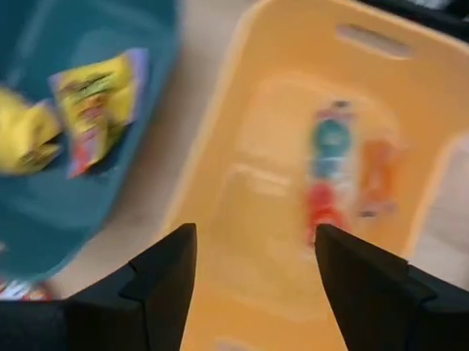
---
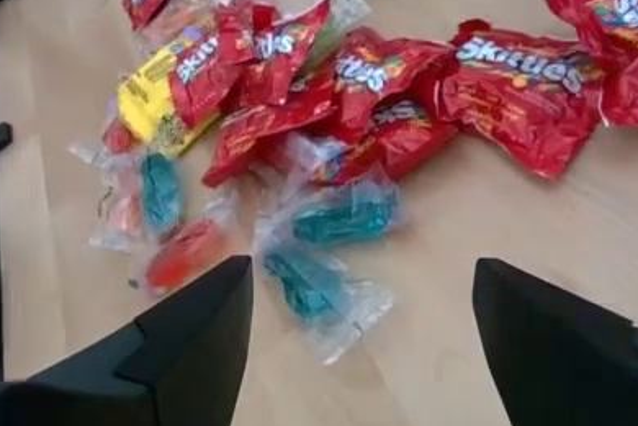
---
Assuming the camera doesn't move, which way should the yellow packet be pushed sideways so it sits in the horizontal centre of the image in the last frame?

Right.

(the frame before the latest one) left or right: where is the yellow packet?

Left.

